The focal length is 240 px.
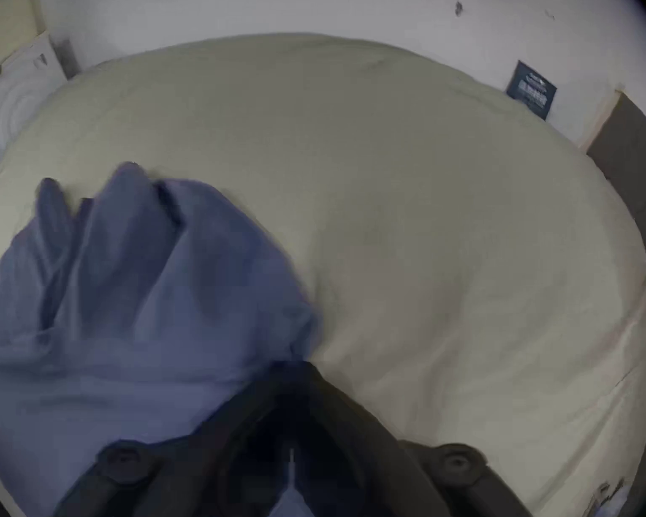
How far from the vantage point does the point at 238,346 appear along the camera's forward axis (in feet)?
0.331

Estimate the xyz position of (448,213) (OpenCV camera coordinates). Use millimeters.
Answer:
(97, -34, 169)

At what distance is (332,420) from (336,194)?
0.452ft

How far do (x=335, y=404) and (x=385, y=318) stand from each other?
0.067 meters

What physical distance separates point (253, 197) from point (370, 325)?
0.111 metres

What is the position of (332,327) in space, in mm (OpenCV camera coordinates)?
(6, 37, 124)

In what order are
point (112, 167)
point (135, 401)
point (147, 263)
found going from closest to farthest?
point (135, 401)
point (147, 263)
point (112, 167)

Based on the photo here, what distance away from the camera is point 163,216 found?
123 millimetres

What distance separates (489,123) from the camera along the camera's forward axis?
10.64 inches

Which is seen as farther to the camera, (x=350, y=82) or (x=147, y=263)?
(x=350, y=82)

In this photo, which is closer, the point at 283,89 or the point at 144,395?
the point at 144,395

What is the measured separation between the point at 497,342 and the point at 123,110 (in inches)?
19.64

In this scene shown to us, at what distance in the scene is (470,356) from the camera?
0.404 feet

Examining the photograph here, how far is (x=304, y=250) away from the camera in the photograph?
14.2cm

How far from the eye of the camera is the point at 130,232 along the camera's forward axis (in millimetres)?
111

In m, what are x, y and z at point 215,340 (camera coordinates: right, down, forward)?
(-0.049, 0.038, 0.099)

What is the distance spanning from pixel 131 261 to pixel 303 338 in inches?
4.19

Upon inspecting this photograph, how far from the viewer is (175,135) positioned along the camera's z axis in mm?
187

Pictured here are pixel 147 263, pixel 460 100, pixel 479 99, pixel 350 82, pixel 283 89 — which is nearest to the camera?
pixel 147 263

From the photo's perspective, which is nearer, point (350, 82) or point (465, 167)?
point (465, 167)

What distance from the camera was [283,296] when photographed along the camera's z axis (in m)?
0.119

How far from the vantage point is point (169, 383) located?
0.289 feet

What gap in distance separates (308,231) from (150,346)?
0.111 meters
